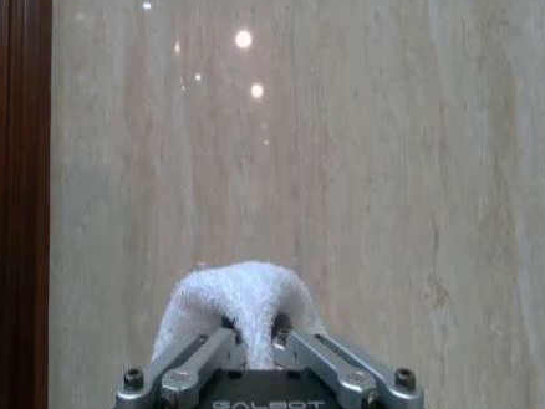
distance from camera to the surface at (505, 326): 34cm
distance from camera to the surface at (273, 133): 36cm
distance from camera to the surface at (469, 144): 35cm
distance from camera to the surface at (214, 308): 19cm
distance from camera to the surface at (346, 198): 35cm
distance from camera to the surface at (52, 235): 36cm
